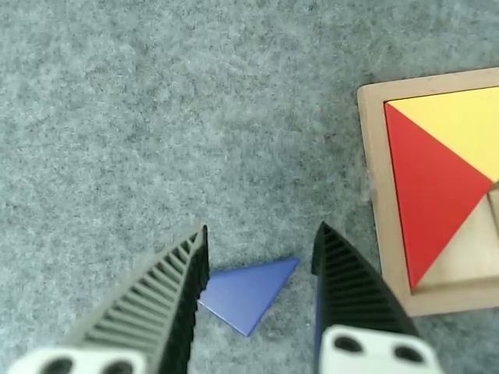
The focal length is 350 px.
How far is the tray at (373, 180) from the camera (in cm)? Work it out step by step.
Real span: about 12.3 cm
Edge pixels: (427, 77), (457, 311)
Span in the image = sqrt((457 - 427)^2 + (311 - 77)^2) = 236 px
Distance from the camera = focal length * real span / span in the image = 350 * 12.3 / 236 = 18.2 cm
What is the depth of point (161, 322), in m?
0.084
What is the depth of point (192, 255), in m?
0.109
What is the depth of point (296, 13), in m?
0.198
